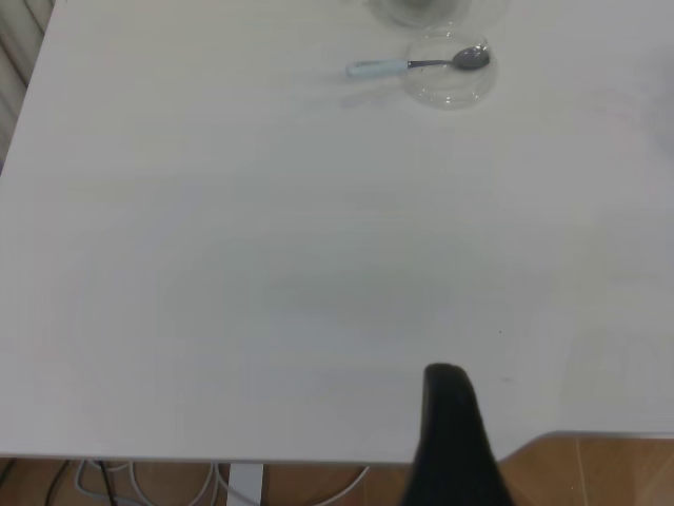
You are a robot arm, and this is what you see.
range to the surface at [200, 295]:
500mm
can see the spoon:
yes
